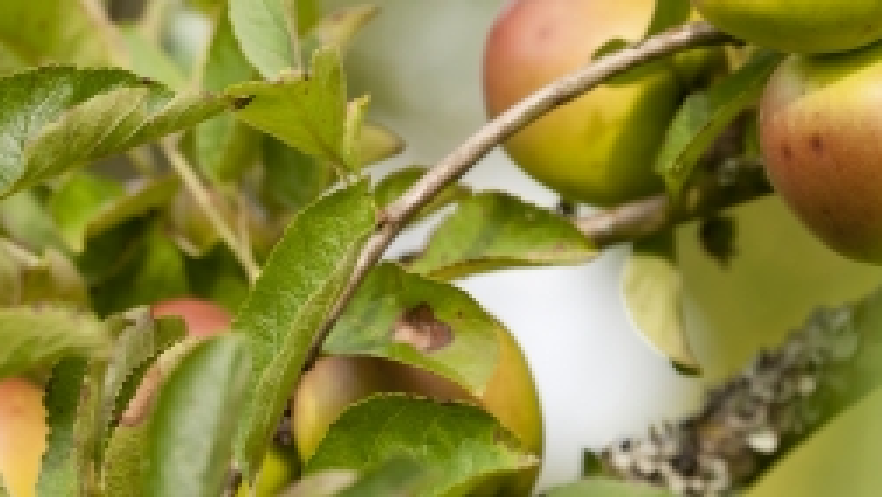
Tell me how far into the scene the twig at pixel [498, 138] sits, measured from the camera. Round it. Reply in plain English.
=> I'd estimate 24 inches.
